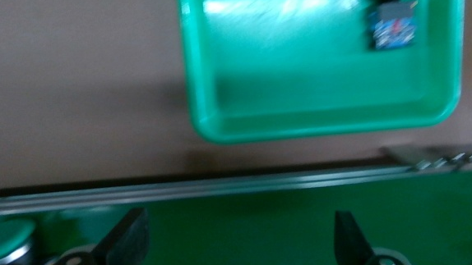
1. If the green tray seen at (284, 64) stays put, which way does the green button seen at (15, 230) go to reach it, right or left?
right
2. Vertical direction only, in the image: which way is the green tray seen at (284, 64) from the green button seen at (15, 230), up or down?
up
